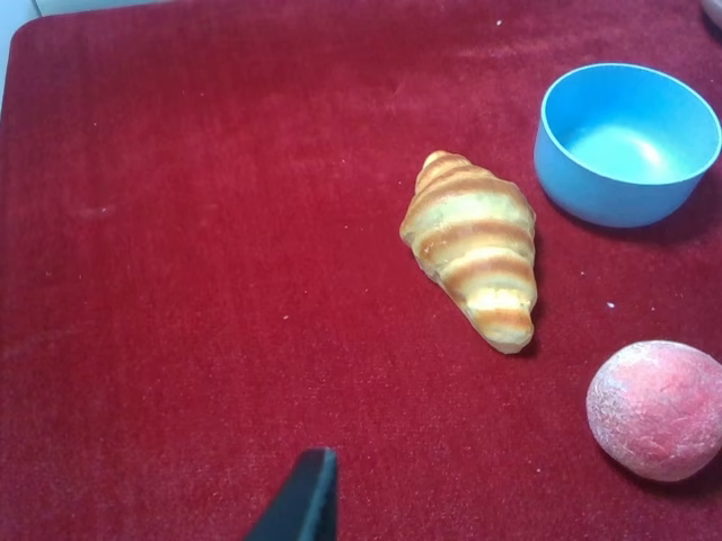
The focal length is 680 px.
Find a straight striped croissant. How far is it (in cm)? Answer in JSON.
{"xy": [473, 242], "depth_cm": 38.4}
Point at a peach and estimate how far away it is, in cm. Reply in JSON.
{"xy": [657, 408], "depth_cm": 30.8}
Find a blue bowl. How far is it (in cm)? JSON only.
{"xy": [626, 142], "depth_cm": 48.9}
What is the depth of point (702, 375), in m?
0.309
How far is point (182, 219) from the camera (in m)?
0.444
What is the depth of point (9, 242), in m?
0.427
